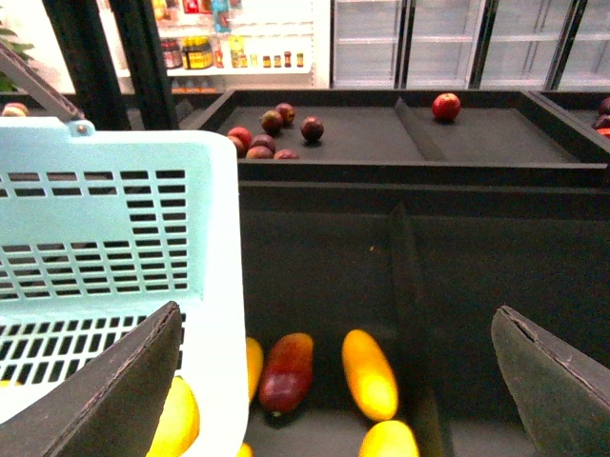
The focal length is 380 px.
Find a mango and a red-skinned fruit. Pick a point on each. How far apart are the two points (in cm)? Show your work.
Mango: pixel (371, 374), depth: about 48.1 cm
Red-skinned fruit: pixel (287, 372), depth: about 47.2 cm
Difference in the image plane: about 10.6 cm
Depth difference = 48.1 - 47.2 = 0.9 cm
Straight-line distance = sqrt(difference in the image plane^2 + depth difference^2) = sqrt(10.6^2 + 0.9^2) = 10.6 cm
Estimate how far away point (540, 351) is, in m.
0.081
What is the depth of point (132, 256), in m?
0.383
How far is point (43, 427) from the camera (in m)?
0.060
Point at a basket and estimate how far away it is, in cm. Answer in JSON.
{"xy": [115, 171], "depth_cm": 32.9}
